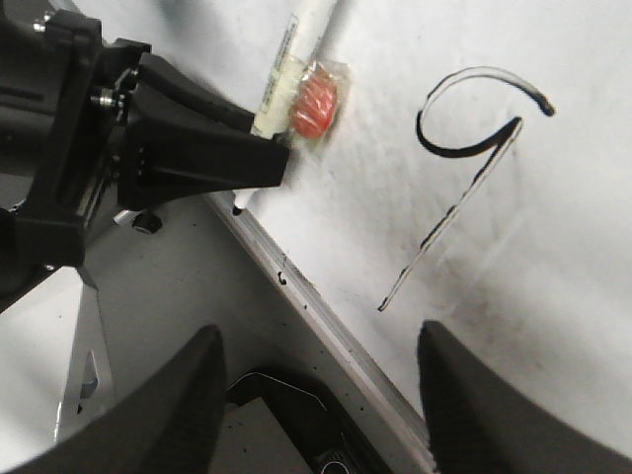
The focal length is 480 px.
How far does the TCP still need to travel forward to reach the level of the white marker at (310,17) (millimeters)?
114 mm.
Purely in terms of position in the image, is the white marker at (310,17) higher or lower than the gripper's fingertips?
Higher.
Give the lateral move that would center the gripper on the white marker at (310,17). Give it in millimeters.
Left 3 mm.
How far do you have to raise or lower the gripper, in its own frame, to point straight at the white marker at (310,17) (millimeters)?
Up 81 mm.
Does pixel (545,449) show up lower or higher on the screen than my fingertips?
Lower.
